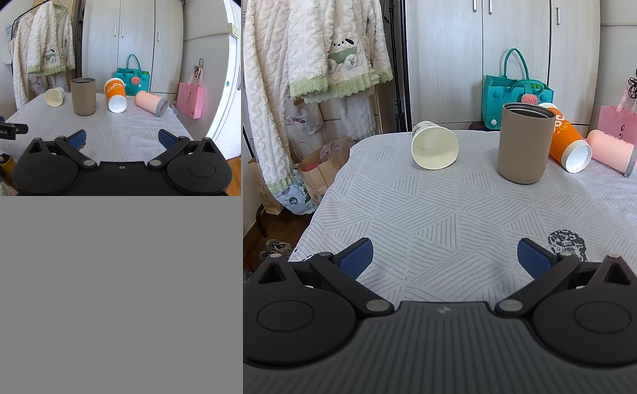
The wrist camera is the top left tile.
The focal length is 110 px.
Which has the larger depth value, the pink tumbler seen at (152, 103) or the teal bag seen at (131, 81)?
teal bag
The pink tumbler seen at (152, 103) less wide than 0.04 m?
no
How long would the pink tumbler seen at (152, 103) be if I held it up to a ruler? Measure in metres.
0.120
